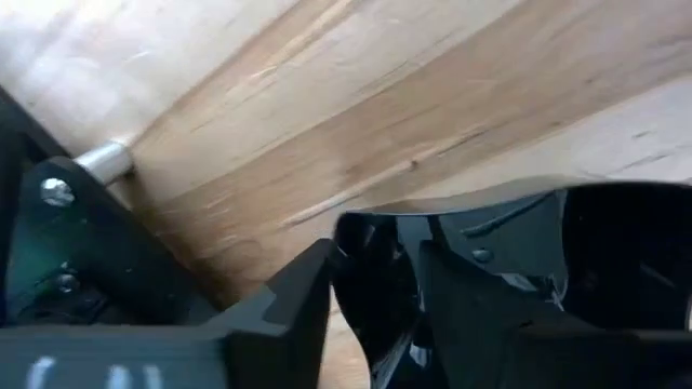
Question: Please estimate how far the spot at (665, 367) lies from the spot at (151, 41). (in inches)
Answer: Approx. 5.2 in.

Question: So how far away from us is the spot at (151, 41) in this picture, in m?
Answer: Approx. 0.105 m.

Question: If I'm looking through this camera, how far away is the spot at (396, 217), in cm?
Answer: Approx. 11.1 cm.

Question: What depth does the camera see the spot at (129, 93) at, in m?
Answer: Approx. 0.115 m.

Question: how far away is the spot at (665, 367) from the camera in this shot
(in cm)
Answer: Approx. 3.6 cm.

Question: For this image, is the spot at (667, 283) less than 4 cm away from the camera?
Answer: No.

